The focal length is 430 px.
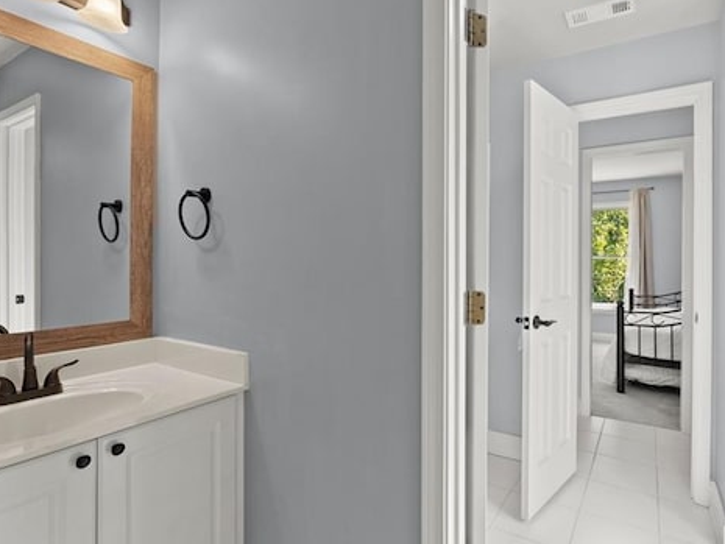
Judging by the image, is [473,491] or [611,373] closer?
[473,491]

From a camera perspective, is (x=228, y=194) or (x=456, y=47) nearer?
(x=456, y=47)

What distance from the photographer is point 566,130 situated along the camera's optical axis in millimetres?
2295

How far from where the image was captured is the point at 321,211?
1402mm

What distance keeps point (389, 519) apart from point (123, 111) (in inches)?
71.5

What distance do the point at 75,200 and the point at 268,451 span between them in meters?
1.20

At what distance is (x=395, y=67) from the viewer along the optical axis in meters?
1.21

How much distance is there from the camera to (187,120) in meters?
1.83

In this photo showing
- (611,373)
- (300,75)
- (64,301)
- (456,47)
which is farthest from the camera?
(611,373)

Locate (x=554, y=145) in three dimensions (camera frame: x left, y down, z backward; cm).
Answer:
(-102, -67, -217)

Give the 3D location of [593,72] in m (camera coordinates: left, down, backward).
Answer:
(-1.41, -1.22, -2.46)

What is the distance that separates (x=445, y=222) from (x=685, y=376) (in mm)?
2834

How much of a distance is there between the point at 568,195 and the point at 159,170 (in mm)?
2069

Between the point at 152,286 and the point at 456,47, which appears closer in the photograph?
the point at 456,47

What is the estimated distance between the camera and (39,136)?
1.70 meters

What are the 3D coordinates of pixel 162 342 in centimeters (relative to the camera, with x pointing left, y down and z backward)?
(82, 29, -193)

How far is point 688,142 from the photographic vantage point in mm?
2673

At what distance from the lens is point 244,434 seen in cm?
165

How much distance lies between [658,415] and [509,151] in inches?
98.3

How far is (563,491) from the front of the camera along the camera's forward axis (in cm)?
226

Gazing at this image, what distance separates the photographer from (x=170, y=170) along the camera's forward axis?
190 centimetres

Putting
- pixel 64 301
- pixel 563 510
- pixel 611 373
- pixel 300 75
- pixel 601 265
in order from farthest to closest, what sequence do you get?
pixel 601 265, pixel 611 373, pixel 563 510, pixel 64 301, pixel 300 75

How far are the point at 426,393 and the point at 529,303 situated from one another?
3.26 feet
